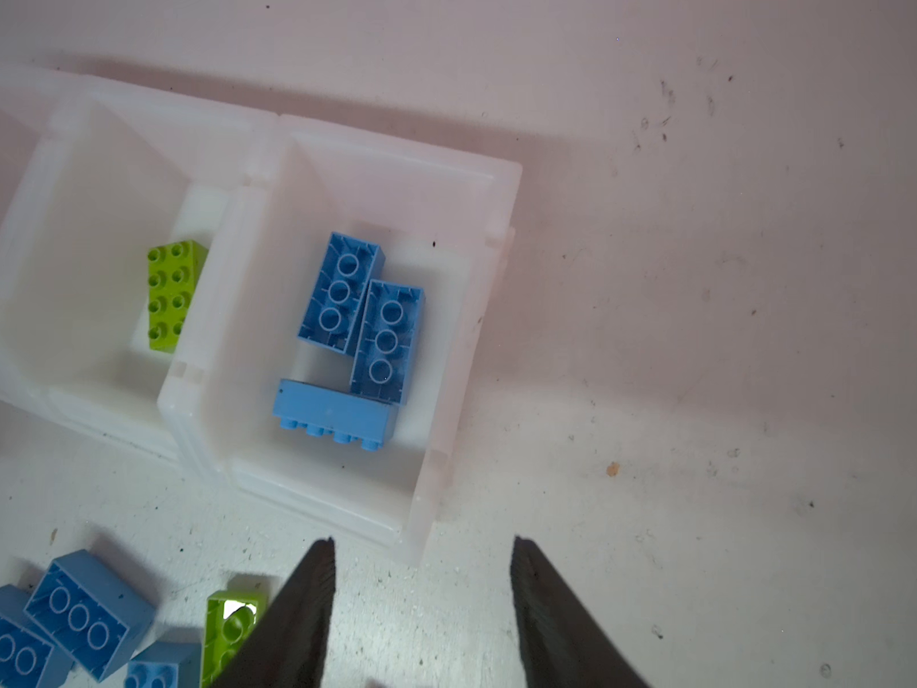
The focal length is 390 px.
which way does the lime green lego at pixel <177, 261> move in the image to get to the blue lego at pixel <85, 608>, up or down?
down
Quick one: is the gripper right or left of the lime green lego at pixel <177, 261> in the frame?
right
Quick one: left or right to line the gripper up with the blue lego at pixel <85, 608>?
left
